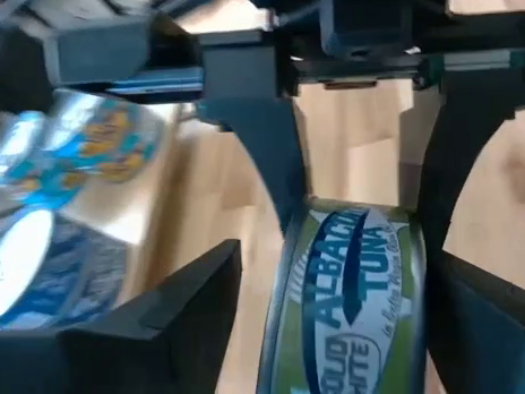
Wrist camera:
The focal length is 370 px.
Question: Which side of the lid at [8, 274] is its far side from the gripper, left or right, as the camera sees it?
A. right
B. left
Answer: B.

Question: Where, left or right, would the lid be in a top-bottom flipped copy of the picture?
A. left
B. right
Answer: A.

